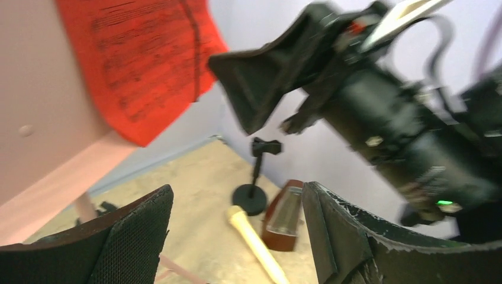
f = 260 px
How far are you from the red sheet-music page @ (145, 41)? Measure from the fingertips. I need it in cm. Reply in plain English. About 20 centimeters.
